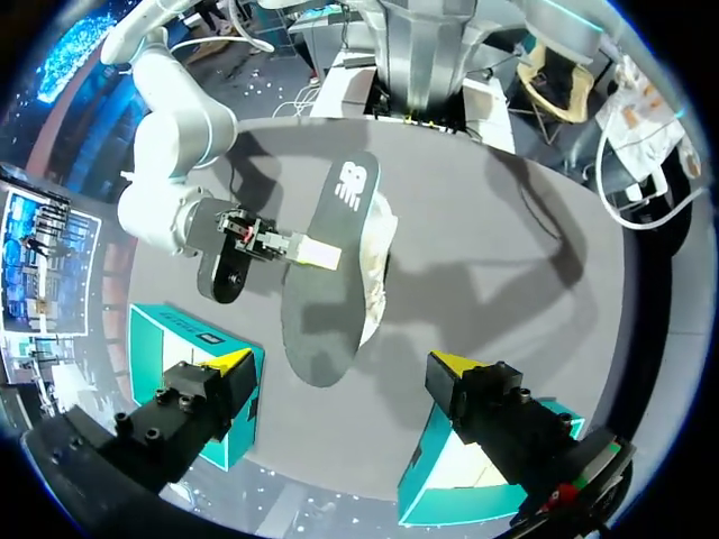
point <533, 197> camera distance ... 17.8 inches
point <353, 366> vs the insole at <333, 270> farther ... point <353, 366>
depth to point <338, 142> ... 21.1 inches
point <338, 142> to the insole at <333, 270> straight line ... 17.0 inches
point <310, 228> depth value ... 9.8 inches
